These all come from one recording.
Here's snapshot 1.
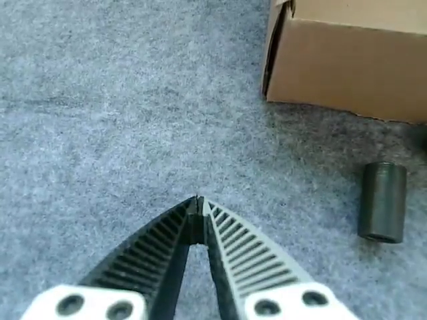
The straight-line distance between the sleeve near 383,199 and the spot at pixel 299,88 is 6 cm.
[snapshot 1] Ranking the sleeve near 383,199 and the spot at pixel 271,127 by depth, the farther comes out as the spot at pixel 271,127.
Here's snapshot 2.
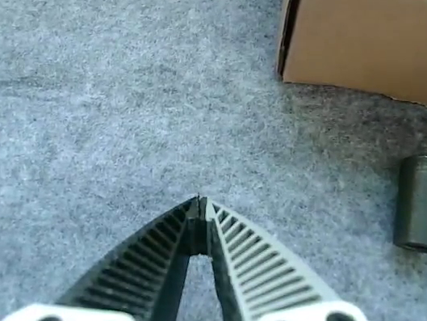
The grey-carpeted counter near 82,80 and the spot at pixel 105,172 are 5 cm apart.
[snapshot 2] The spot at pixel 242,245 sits 10 cm from the camera.
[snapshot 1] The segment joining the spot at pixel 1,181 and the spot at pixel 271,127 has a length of 14 cm.
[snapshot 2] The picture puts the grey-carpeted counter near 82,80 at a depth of 17 cm.
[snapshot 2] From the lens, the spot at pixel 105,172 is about 15 cm away.
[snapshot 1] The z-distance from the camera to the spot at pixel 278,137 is 16 cm.
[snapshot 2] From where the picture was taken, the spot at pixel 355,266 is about 14 cm away.
